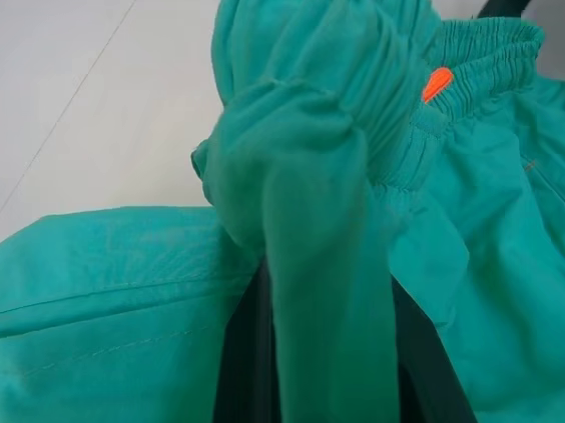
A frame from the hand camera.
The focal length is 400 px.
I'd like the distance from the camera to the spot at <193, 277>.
Roughly 4.0 inches from the viewpoint.
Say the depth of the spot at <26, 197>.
It's about 10.1 inches away.
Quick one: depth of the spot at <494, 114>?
The depth is 6.9 inches.
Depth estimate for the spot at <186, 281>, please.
4.0 inches or so.
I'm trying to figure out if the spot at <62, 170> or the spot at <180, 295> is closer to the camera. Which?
I'd say the spot at <180, 295>.
